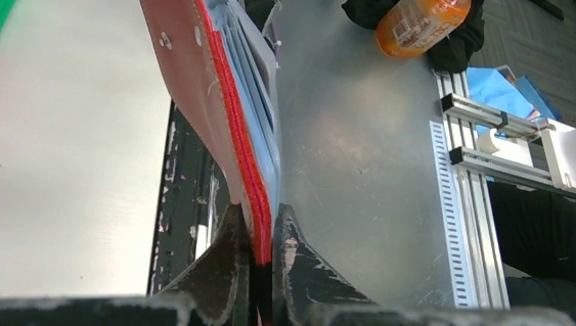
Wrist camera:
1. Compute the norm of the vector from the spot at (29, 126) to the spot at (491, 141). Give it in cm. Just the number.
78.0
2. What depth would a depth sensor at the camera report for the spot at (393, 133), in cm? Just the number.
76.6
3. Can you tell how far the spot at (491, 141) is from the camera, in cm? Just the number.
86.2
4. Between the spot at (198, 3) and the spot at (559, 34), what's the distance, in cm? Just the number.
382.5
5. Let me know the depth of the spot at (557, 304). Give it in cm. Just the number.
82.9
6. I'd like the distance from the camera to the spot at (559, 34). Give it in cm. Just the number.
326.7
